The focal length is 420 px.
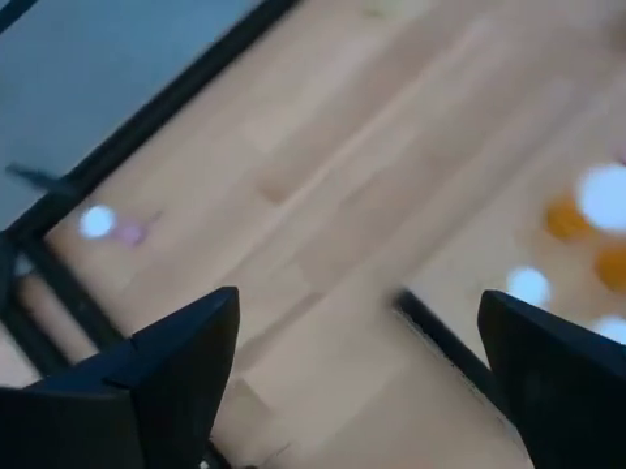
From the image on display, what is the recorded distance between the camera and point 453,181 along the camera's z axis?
0.400 meters

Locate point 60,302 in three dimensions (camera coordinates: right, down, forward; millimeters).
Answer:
(-236, 64, 397)

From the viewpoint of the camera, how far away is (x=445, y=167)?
0.403 m

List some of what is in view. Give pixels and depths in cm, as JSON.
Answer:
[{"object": "small pink bottle", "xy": [98, 226], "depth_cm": 35.9}]

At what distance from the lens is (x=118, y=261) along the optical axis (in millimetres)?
416

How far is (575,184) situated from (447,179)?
106mm

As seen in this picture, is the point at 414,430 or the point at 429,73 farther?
the point at 429,73

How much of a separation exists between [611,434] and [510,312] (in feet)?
0.100

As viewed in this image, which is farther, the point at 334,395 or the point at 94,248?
the point at 94,248

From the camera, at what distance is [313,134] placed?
420mm

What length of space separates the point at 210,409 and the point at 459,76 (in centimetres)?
41.7

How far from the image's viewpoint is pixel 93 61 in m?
1.362

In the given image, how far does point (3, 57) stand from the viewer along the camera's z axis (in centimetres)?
139.3

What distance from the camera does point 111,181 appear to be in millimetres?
429

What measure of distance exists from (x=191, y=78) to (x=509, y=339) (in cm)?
40.9

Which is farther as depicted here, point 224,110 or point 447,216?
point 224,110

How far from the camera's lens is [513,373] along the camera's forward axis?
0.294 ft

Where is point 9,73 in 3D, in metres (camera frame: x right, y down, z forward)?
(-0.982, -0.522, 1.381)
